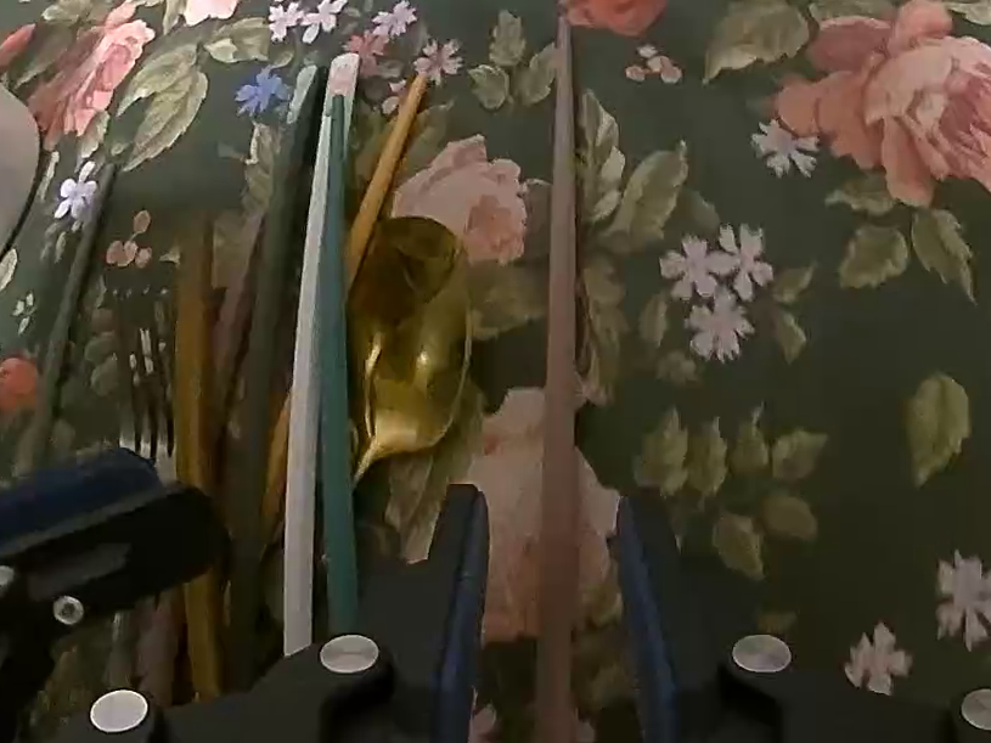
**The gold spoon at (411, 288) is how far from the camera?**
15.0 centimeters

